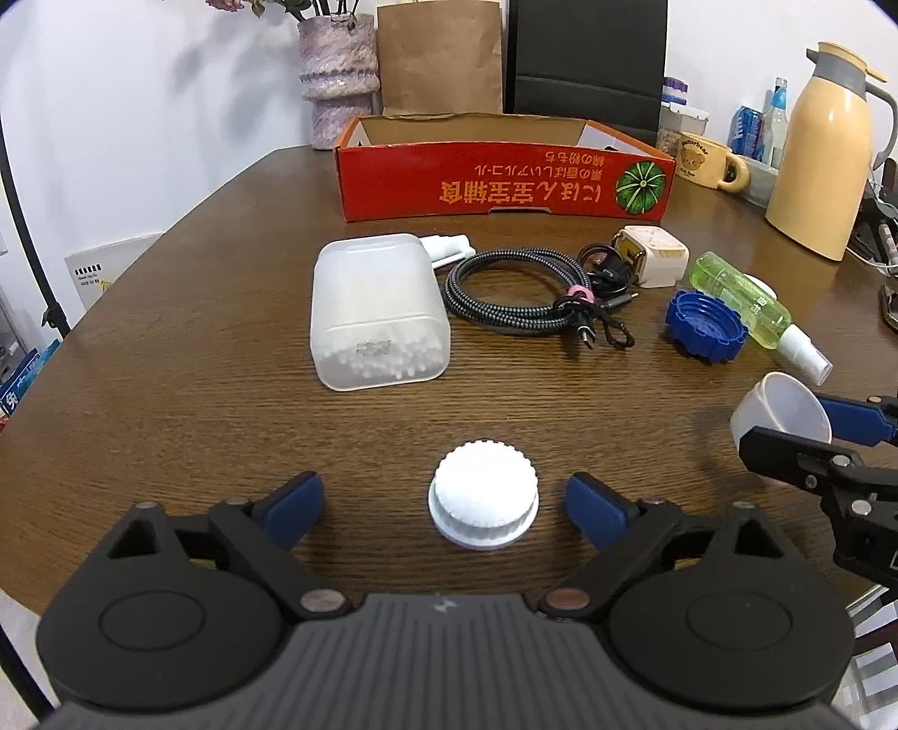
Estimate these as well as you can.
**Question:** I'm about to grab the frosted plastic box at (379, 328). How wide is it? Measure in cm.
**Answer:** 6.2 centimeters

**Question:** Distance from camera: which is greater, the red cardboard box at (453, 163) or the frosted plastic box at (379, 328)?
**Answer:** the red cardboard box

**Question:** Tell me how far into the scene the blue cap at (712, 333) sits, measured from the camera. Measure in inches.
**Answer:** 8.6 inches

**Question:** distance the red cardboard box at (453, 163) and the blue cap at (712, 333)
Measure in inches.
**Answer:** 9.6 inches

